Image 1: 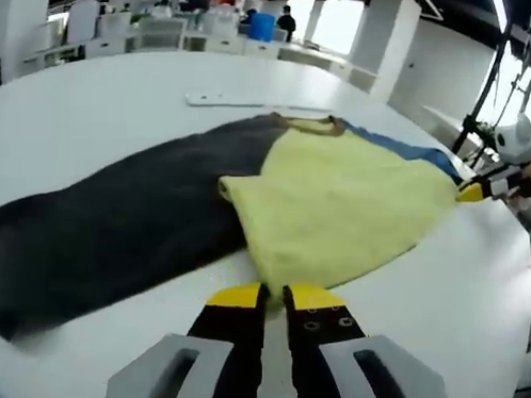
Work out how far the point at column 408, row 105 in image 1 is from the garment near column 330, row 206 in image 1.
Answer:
508.8 centimetres
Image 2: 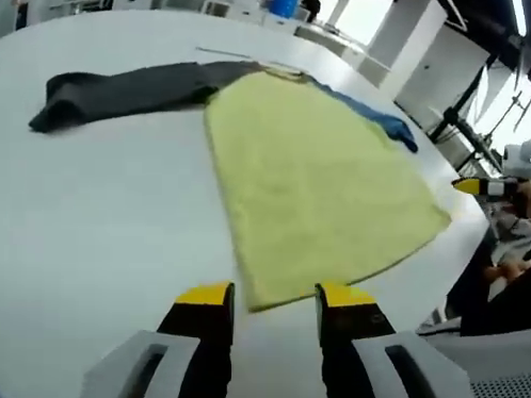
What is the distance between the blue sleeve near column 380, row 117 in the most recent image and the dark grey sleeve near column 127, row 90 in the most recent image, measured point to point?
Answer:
52.7 centimetres
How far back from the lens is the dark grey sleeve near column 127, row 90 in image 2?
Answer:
22.9 centimetres
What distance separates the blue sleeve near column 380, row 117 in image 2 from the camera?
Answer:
47.4 centimetres
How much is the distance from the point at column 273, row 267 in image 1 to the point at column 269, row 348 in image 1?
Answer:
5.1 centimetres
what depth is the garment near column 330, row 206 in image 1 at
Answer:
19.1 centimetres
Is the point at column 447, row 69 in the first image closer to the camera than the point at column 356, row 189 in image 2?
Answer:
No
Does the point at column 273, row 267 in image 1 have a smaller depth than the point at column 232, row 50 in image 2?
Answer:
Yes
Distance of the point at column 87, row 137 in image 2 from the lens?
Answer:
17.1 centimetres
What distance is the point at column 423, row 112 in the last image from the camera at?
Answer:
363.5 centimetres
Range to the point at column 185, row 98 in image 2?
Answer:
25.3 centimetres
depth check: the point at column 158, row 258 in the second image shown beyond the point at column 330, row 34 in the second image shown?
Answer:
No
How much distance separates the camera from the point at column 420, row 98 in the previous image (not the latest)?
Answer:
351.7 centimetres
